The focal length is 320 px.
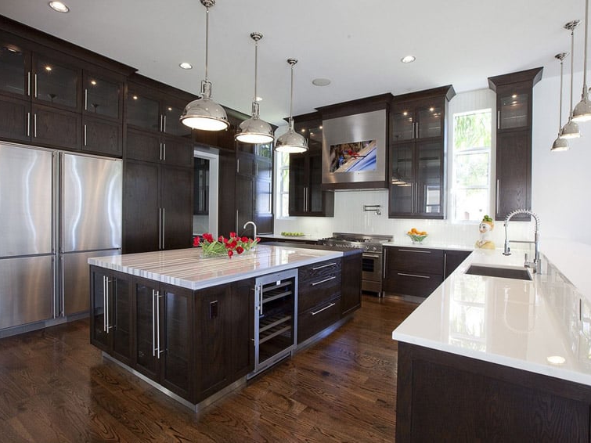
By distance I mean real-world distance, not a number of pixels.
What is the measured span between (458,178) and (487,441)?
4429 mm

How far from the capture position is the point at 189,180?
489cm

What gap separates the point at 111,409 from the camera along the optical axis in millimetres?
2006

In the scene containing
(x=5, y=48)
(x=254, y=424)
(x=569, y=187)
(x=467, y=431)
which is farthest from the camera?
(x=569, y=187)

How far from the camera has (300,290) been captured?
9.17 ft

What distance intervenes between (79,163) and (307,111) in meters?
3.75

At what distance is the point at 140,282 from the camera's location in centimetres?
220

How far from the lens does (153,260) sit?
8.60 ft

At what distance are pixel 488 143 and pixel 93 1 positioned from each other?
4.98 m

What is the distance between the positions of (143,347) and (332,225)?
14.2ft

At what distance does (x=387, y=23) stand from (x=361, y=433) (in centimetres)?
338

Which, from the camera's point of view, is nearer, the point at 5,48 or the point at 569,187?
the point at 5,48

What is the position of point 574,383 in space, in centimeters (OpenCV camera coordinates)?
(80, 46, 92)

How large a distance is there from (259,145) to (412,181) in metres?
3.07

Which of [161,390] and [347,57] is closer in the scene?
[161,390]

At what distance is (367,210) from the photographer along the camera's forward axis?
5.60 m

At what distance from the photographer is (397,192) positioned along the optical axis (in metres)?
5.03

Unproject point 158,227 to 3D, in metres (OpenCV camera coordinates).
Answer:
(-1.94, 0.08, 4.46)

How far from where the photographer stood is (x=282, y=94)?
4.88 meters

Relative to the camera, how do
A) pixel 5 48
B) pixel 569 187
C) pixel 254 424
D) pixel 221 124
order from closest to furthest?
pixel 254 424 → pixel 221 124 → pixel 5 48 → pixel 569 187

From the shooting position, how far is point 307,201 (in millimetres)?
6069

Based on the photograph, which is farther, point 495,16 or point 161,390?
point 495,16

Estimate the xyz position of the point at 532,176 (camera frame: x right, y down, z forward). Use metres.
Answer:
(3.18, -0.60, 4.29)
